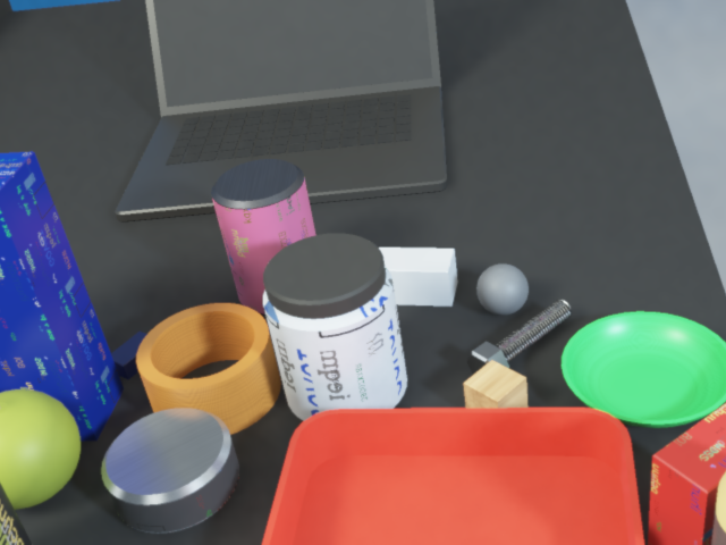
What's the depth of the ball @ (503, 288) in this frame in mm? No need to be exact. Answer: 702
How much is the distance from the can @ (260, 219) to the block @ (422, 275) in mm? No need to be exact. Answer: 134
The can @ (260, 219) is how far from the camera in mm? No need to be exact. Answer: 711
From the camera, how far is pixel (347, 359) in mm? No need to be exact. Answer: 607
Can you estimate how far pixel (330, 49) is from the ball @ (503, 288) in mm? No need to be exact. Answer: 478
Looking at this photo, is pixel (336, 47) or the block @ (422, 275) farther from where the picture was taken? Answer: pixel (336, 47)
